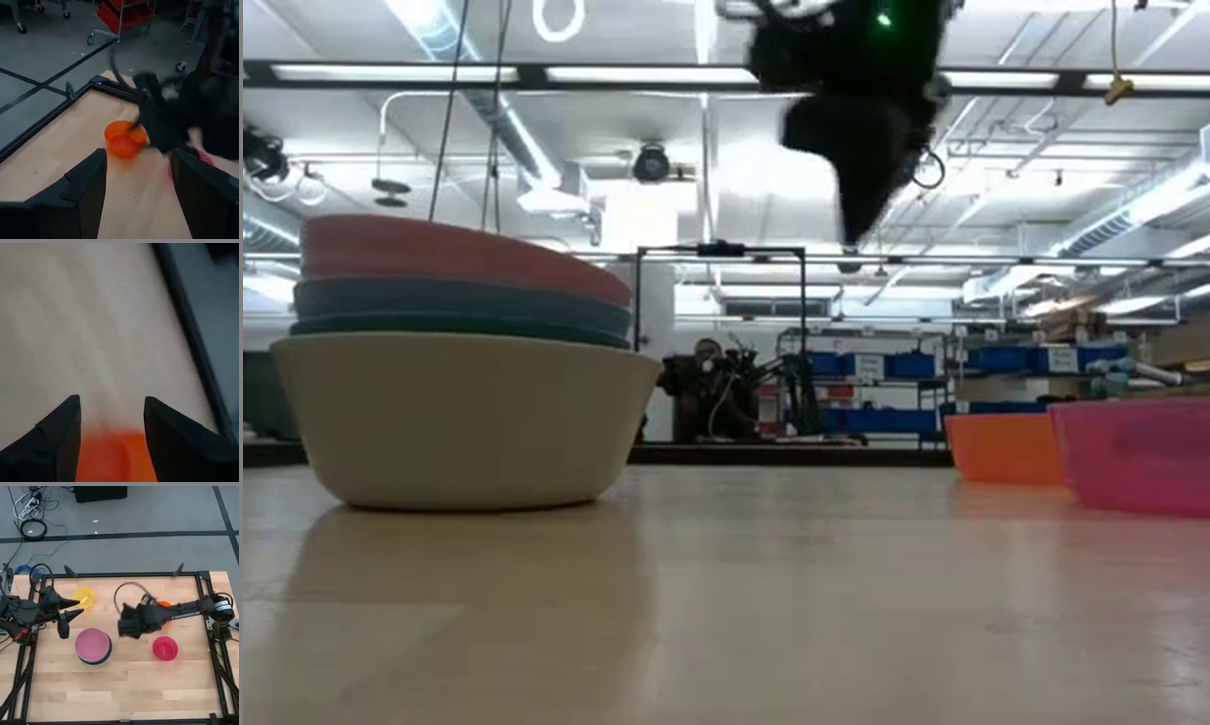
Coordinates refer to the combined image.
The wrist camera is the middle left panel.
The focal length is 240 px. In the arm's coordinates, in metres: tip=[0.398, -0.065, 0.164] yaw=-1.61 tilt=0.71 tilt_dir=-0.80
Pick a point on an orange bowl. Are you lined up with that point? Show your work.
Orange bowl: at (106, 461)
Going straight down, the gripper lands at: (15, 400)
Offset right in the picture ≈ 0.119 m
Offset up in the picture ≈ -0.077 m
Picture right, in the arm's axes = (cos(yaw), sin(yaw)) = (cos(-1.61), sin(-1.61)) = (-0.039, -0.999)
Picture up, in the arm's axes = (-sin(yaw), cos(yaw)) = (0.999, -0.039)
Move = offset right × picture right + offset up × picture up = 0.119 × (-0.039, -0.999) + (-0.077) × (0.999, -0.039) = (-0.082, -0.116) m
Target = tip + move = (0.398, -0.065) + (-0.082, -0.116) = (0.316, -0.181) m
Length of the move = √((-0.082)² + (-0.116)²) = 0.142 m
Lined up (within 0.02 m)? 0.142 ≥ 0.02, so no
